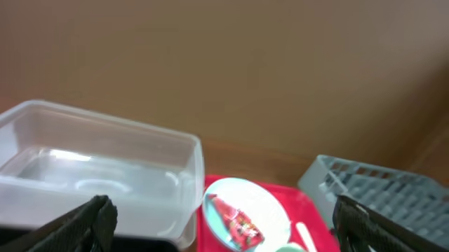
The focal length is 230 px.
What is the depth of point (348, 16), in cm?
57.8
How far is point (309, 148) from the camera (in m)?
0.794
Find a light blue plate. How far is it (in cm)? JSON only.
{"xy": [237, 191], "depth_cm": 51.9}
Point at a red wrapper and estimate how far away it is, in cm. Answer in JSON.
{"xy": [247, 235], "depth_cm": 39.4}
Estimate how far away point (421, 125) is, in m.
0.838
